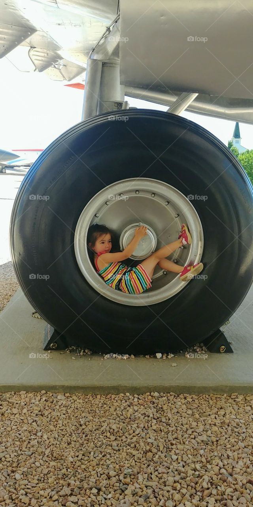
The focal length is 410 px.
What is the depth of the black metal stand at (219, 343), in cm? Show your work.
Edges: (216, 331), (231, 353)
Real size ~ 13.2 cm
Apparent size = sqrt((231 - 216)**2 + (353 - 331)**2) = 27 px
Depth = focal length * real size / apparent size = 410 * 13.2 / 27 = 200.4 cm
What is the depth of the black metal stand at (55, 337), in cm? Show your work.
Edges: (47, 324), (47, 350)
Real size ~ 12.8 cm
Apparent size = 350 - 324 = 26 px
Depth = focal length * real size / apparent size = 410 * 12.8 / 26 = 201.8 cm
